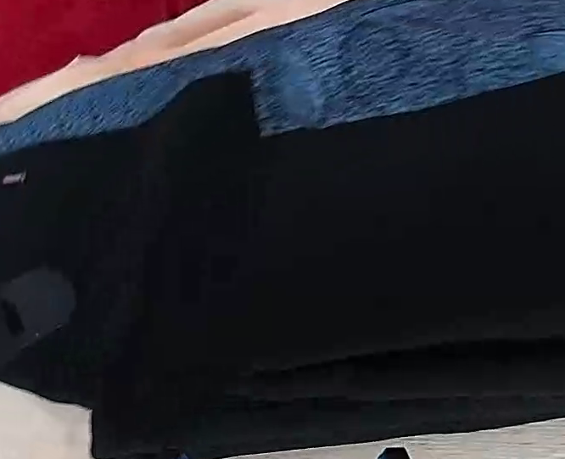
So how far away from us is point (x=310, y=267) in this picture?
Answer:
7.3 in
What margin of depth does point (x=98, y=148) have over point (x=150, y=377)?
Answer:
3.4 in
What's the z-distance of point (x=500, y=210) from the camera?
Answer:
6.3 in
Guess how far point (x=555, y=120) is from the lens.
Answer:
6.3 in
depth of point (x=407, y=310)
Answer:
6.4 in
Let me know the depth of point (x=157, y=395).
Answer:
7.9 in
